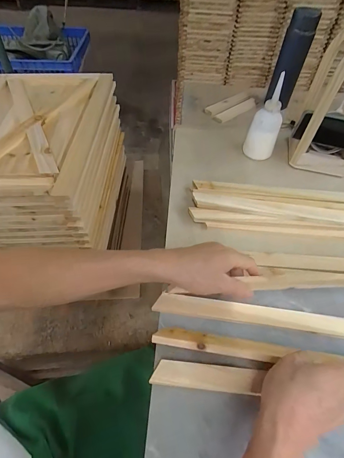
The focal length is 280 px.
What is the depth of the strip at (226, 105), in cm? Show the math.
Edge pixels: (205, 113), (248, 95)
Real span ≈ 12.6 cm
Span in the image = √((248 - 205)² + (113 - 95)²) = 47 px
Distance = focal length · real span / span in the image = 280 · 12.6 / 47 = 75.1 cm
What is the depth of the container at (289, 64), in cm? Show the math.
Edge pixels: (320, 8), (282, 110)
Real span ≈ 27.1 cm
Span in the image = √((320 - 282)² + (110 - 8)²) = 109 px
Distance = focal length · real span / span in the image = 280 · 27.1 / 109 = 69.6 cm
